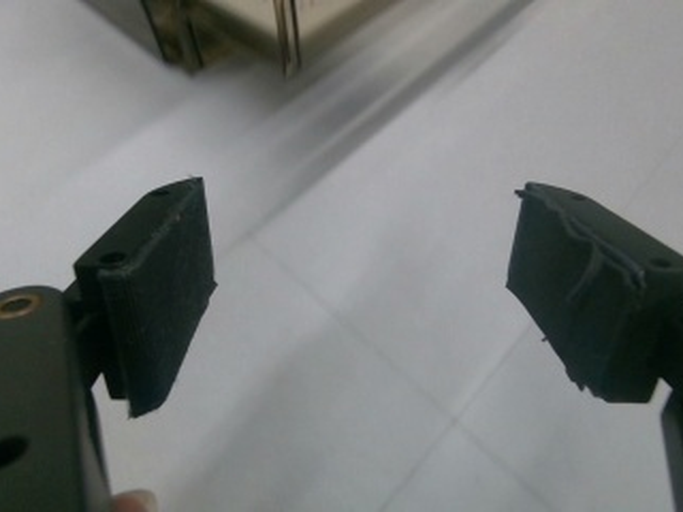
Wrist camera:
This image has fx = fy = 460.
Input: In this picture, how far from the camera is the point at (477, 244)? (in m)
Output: 0.171 metres
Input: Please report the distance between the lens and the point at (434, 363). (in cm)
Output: 14.7 centimetres
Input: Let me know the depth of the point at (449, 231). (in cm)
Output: 17.3 centimetres
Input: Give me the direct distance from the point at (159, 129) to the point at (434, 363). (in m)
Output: 0.149 metres
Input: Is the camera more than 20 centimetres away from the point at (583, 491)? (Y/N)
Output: N
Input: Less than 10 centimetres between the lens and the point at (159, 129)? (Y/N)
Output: N
